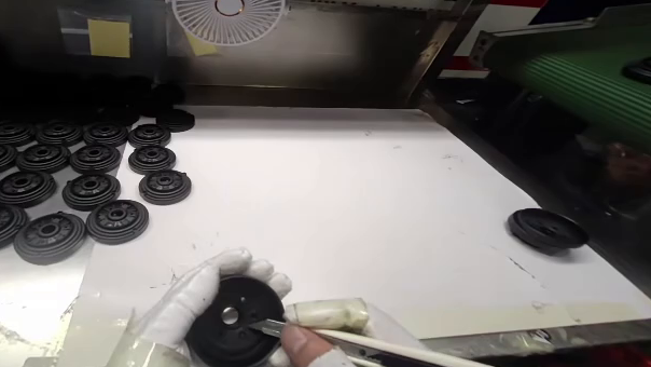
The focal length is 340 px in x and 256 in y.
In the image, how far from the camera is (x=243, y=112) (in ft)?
1.890

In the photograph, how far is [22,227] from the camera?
0.300 m

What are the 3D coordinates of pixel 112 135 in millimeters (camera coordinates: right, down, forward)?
(-305, -82, 430)

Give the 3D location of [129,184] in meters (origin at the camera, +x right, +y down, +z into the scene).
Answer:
(-0.243, 0.008, 0.393)

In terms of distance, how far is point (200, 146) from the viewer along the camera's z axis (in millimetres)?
476

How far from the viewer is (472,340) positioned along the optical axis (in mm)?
399

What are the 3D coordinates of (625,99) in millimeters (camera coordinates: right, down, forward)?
(337, -136, 466)

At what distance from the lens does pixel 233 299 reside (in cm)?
27.5

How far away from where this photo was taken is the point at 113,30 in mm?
449

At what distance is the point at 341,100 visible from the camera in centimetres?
121.6

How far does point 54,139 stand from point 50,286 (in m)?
0.251

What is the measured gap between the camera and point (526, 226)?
1.657 feet

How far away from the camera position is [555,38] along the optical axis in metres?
0.683

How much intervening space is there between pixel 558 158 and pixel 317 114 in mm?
670
